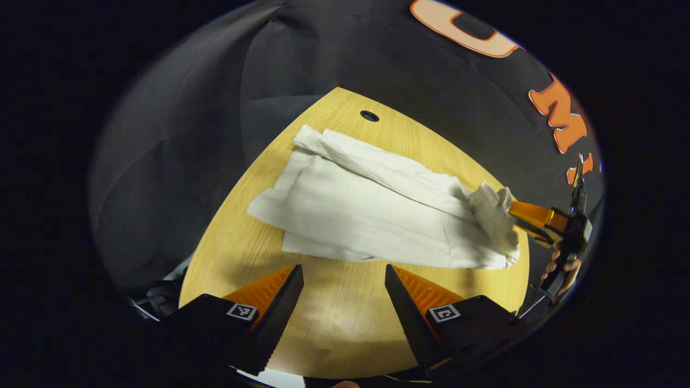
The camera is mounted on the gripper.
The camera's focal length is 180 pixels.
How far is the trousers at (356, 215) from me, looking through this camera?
24.0 cm

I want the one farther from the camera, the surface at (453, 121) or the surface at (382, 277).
The surface at (453, 121)

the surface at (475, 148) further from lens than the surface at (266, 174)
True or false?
True

